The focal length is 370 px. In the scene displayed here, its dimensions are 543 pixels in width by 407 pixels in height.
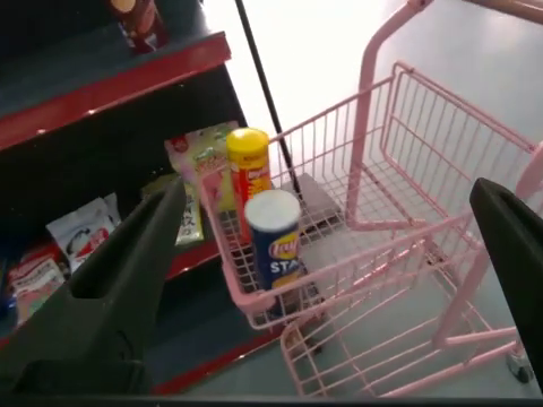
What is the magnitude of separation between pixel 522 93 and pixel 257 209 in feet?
6.68

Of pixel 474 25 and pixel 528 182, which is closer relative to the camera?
pixel 528 182

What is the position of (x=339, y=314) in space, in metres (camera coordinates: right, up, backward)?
(0.211, -0.349, -1.138)

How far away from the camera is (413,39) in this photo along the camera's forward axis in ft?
8.21

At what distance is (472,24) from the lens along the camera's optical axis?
2474 millimetres

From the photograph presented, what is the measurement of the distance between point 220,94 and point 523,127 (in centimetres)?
150.7

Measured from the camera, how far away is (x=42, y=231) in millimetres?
1031

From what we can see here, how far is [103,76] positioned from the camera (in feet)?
1.87

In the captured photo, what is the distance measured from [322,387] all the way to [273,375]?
180mm

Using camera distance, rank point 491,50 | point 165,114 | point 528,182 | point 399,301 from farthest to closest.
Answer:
point 491,50
point 399,301
point 165,114
point 528,182

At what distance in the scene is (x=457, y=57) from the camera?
87.95 inches

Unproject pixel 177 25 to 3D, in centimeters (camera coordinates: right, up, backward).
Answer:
(-16.1, 30.4, -64.3)

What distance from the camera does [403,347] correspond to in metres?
1.07

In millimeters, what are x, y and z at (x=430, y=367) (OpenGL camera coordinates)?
(454, -474, -1030)

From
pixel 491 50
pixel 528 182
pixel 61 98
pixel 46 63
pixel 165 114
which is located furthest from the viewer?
pixel 491 50

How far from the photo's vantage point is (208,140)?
81.9 cm

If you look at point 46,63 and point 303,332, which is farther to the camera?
point 303,332

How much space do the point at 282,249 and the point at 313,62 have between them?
2154 millimetres

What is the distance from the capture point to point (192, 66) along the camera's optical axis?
0.59 metres

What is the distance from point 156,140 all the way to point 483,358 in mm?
1014

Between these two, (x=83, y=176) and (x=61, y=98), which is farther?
(x=83, y=176)

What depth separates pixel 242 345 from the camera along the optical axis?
109.7 cm

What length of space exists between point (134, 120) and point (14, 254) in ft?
1.49
